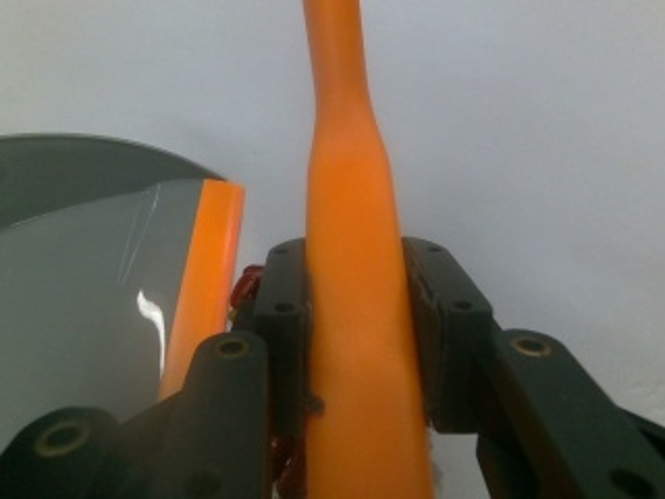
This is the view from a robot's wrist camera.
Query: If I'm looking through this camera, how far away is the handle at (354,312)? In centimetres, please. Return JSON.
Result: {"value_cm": 8.8}
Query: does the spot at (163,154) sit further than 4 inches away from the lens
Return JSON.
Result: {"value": true}
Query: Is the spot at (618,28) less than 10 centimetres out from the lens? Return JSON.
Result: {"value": false}
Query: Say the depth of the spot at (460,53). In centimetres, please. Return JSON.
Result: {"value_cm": 24.3}
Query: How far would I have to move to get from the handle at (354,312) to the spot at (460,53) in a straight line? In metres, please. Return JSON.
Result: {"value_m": 0.205}
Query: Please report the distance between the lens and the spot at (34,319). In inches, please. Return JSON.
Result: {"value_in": 6.2}
